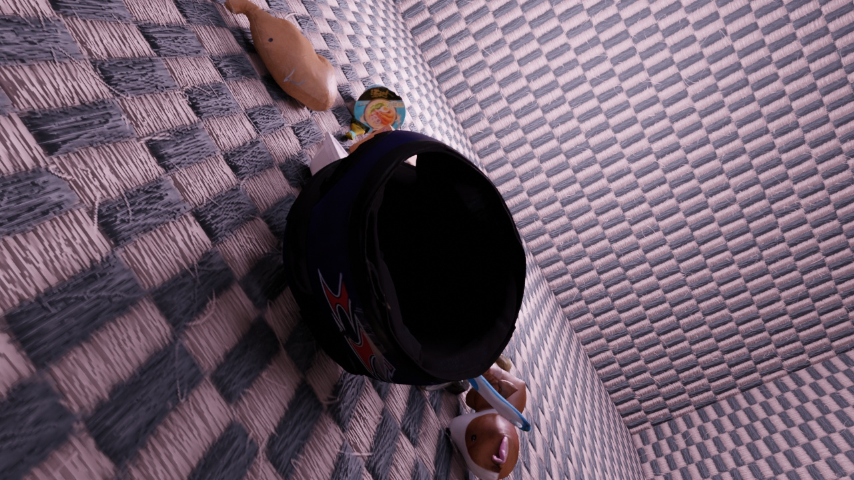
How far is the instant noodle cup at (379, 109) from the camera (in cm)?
135.9
